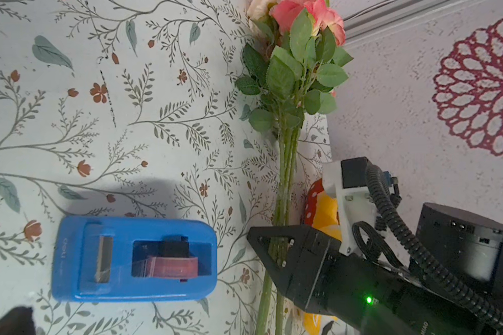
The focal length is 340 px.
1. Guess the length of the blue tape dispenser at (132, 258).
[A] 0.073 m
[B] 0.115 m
B
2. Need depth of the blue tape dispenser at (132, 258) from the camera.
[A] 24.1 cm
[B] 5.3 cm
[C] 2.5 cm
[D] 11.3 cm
A
